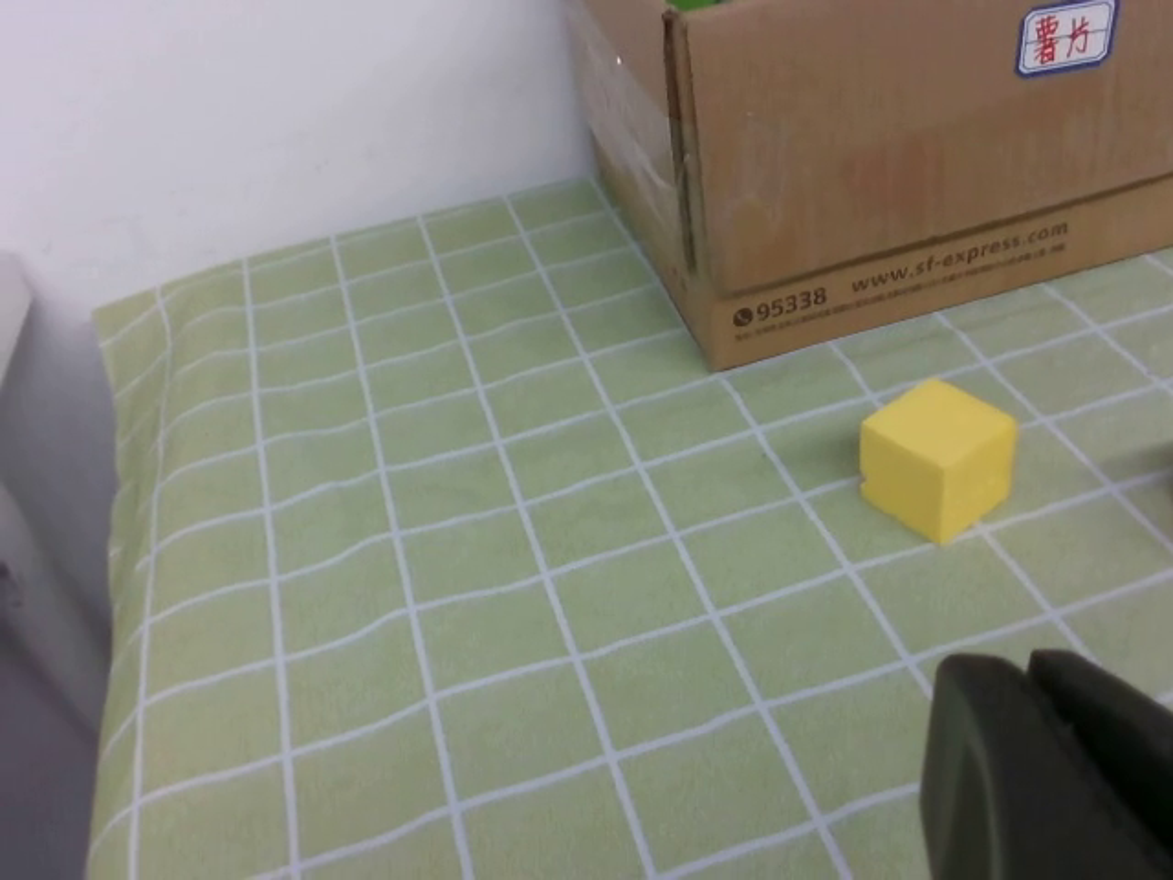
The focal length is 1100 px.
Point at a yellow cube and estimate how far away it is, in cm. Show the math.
Pixel: (939, 448)
Opposite edges: (864, 422), (1005, 496)
Size in pixels = √((1005 − 864)² + (496 − 422)²) = 159 px
Real size ≈ 5.7 cm
Distance from the camera = focal length × real size / size in pixels = 1100 × 5.7 / 159 = 39.4 cm
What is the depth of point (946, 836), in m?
0.105
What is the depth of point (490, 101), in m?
0.604
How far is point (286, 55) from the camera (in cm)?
56.7
